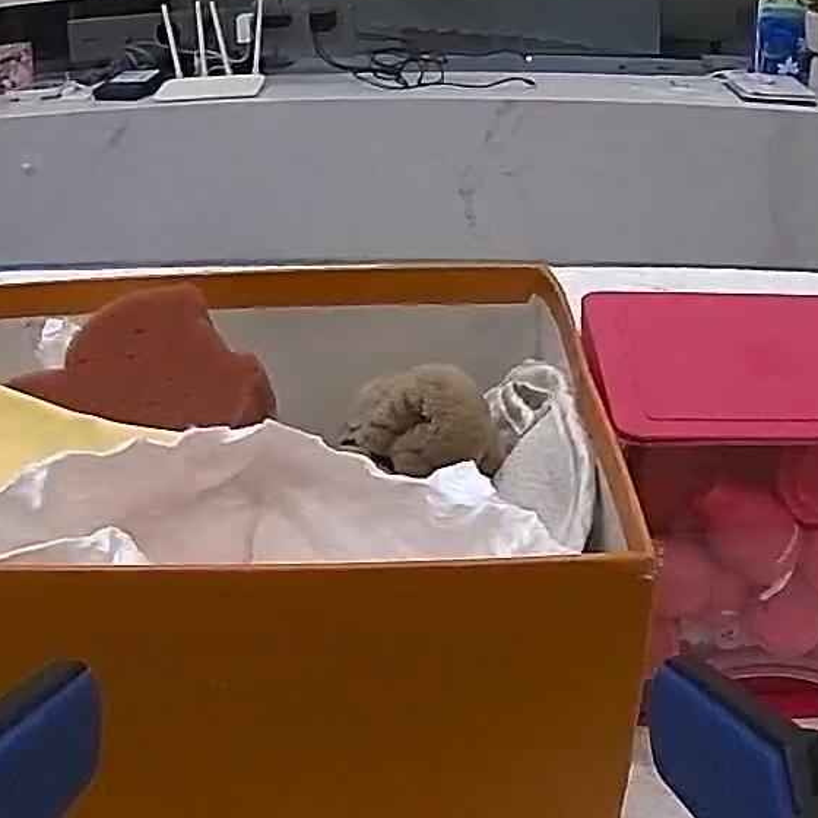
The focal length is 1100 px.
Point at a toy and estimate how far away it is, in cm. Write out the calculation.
Position in the image: (424, 419)
Edge pixels: (347, 422), (490, 419)
Apparent span = sqrt((490 - 347)^2 + (422 - 419)^2) = 143 px
True span ≈ 5.3 cm
Depth = focal length * true span / apparent span = 1100 * 5.3 / 143 = 40.8 cm
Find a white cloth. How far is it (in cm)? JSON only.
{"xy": [269, 491], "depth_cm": 32.1}
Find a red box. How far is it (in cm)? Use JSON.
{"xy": [789, 446], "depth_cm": 30.7}
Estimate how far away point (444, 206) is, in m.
1.890
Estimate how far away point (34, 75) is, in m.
2.123
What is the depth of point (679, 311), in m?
0.390
